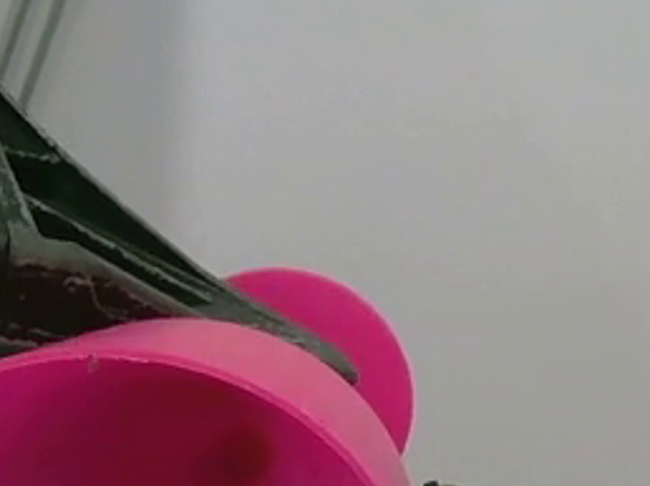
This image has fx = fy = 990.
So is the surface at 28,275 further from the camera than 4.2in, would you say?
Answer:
Yep.
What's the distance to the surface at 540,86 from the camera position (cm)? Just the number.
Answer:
56.6
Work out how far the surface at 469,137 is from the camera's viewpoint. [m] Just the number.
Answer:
0.586
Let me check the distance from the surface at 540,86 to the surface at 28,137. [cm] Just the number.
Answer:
38.1
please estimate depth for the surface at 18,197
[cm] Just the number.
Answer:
19.2
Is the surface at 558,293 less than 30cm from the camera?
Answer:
Nope.
